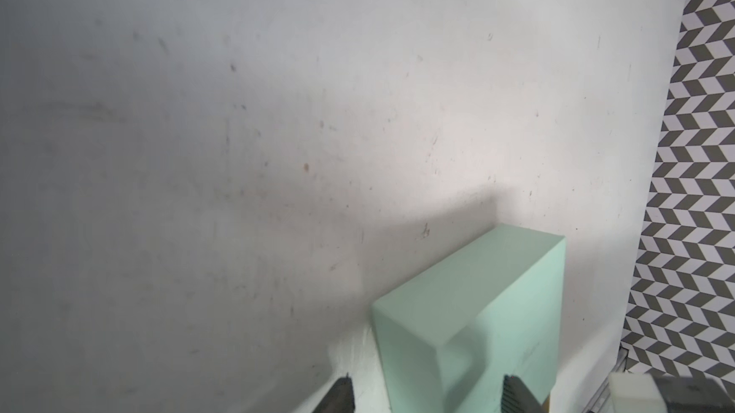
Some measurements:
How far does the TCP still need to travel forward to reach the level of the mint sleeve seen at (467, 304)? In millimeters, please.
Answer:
10 mm.
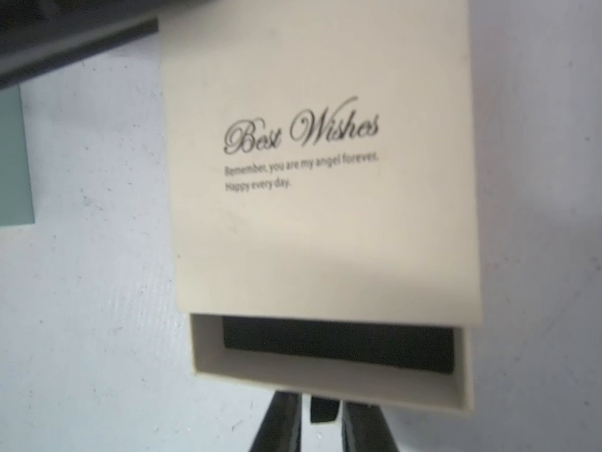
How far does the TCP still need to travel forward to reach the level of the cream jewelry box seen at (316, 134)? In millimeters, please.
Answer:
11 mm.
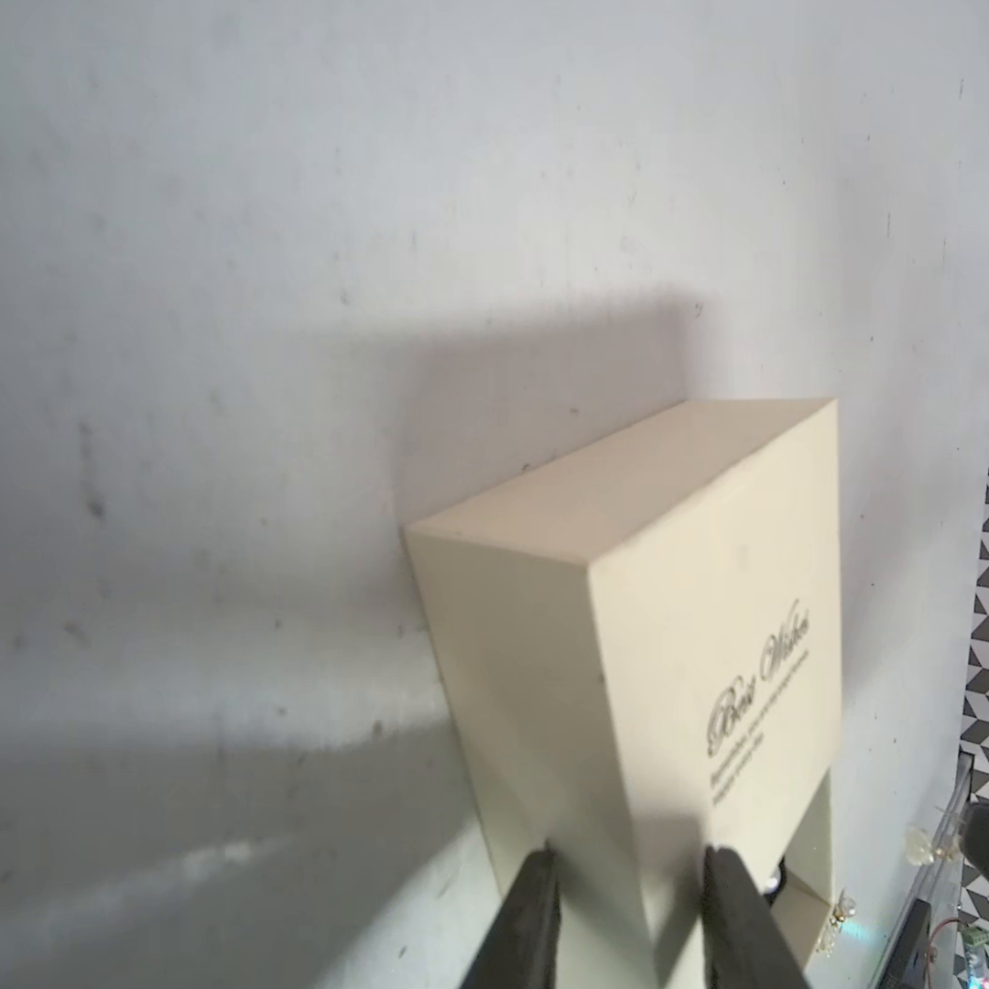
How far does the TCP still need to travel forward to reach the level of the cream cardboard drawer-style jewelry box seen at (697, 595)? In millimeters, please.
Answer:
13 mm.
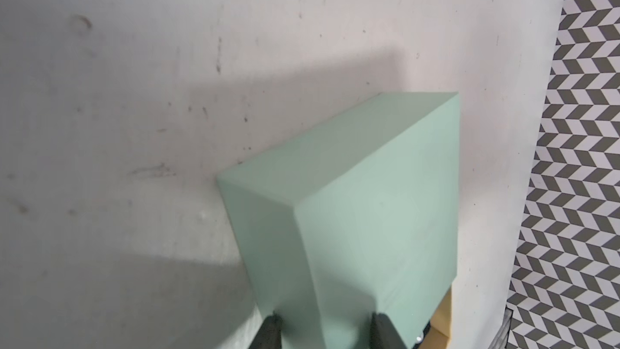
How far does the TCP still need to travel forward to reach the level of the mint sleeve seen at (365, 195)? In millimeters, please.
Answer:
7 mm.
